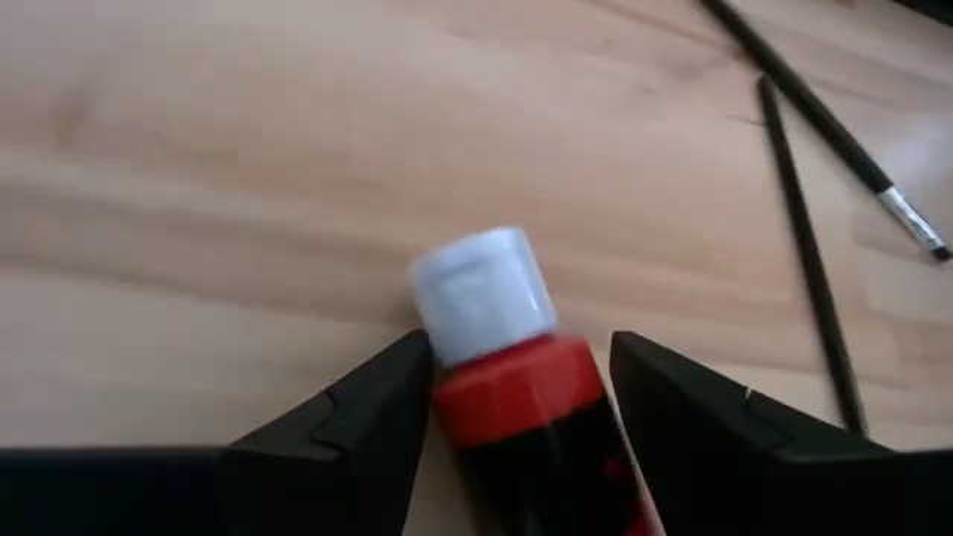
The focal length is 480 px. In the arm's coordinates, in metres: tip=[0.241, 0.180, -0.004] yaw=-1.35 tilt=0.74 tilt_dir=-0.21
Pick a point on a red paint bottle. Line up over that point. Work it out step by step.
Red paint bottle: at (512, 390)
Going straight down, the gripper lands at: (525, 356)
Error right in the picture ~ -0.010 m
Error up in the picture ~ -0.009 m
Picture right, in the arm's axes = (cos(yaw), sin(yaw)) = (cos(-1.35), sin(-1.35)) = (0.219, -0.976)
Picture up, in the arm's axes = (-sin(yaw), cos(yaw)) = (0.976, 0.219)
Move = error right * picture right + error up * picture up = -0.010 * (0.219, -0.976) + (-0.009) * (0.976, 0.219) = (-0.011, 0.008) m
Target = tip + move = (0.241, 0.180) + (-0.011, 0.008) = (0.230, 0.188) m
Distance to move = sqrt((-0.011)**2 + 0.008**2) = 0.014 m
Lined up before moving (within 0.02 m)? 0.014 < 0.02, so yes
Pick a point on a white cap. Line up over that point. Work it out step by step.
White cap: at (475, 292)
Going straight down, the gripper lands at: (525, 356)
Error right in the picture ~ -0.016 m
Error up in the picture ~ 0.011 m
Picture right, in the arm's axes = (cos(yaw), sin(yaw)) = (cos(-1.35), sin(-1.35)) = (0.219, -0.976)
Picture up, in the arm's axes = (-sin(yaw), cos(yaw)) = (0.976, 0.219)
Move = error right * picture right + error up * picture up = -0.016 * (0.219, -0.976) + 0.011 * (0.976, 0.219) = (0.007, 0.018) m
Target = tip + move = (0.241, 0.180) + (0.007, 0.018) = (0.248, 0.198) m
Distance to move = sqrt(0.007**2 + 0.018**2) = 0.019 m
Lined up before moving (within 0.02 m)? 0.019 < 0.02, so yes
